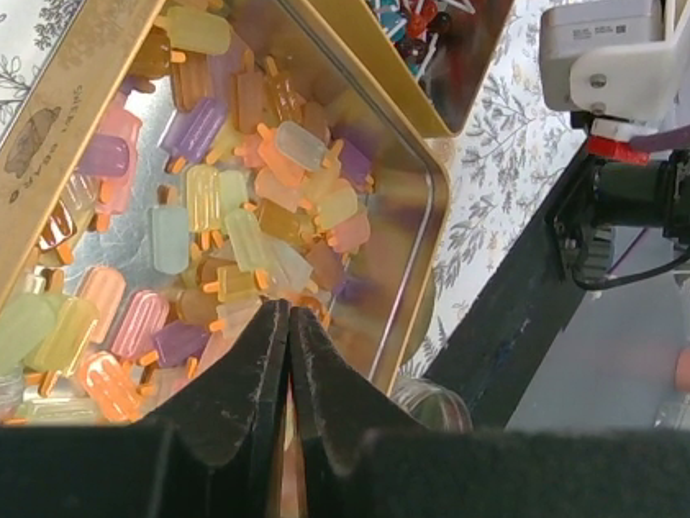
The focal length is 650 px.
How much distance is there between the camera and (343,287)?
0.331 m

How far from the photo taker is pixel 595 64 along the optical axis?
239 millimetres

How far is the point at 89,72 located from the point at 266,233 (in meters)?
0.115

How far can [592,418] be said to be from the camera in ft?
2.273

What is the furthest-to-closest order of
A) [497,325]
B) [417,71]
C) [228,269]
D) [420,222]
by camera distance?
[497,325] > [417,71] > [420,222] > [228,269]

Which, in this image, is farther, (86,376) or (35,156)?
(86,376)

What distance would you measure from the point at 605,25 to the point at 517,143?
10.51 inches

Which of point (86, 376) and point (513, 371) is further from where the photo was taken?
point (513, 371)

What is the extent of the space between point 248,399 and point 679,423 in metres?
0.955

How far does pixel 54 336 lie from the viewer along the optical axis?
0.707ft

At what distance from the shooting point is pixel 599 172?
0.607 metres

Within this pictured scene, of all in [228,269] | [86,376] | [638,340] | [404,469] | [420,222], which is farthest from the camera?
[638,340]

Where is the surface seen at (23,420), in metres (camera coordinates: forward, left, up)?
(0.216, 0.112, -0.056)

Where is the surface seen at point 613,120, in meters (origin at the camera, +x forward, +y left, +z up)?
(0.259, -0.105, 0.055)

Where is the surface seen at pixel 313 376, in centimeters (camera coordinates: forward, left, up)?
(9.8, 0.5, -1.8)

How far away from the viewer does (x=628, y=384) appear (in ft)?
2.551

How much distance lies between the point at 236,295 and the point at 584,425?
20.31 inches

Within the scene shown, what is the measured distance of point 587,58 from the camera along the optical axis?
239mm

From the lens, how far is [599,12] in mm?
241

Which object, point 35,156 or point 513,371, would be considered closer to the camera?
point 35,156

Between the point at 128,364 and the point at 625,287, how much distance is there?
2.066ft

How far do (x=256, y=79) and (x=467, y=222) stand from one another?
0.747ft

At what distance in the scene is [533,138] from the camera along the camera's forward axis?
52.3cm
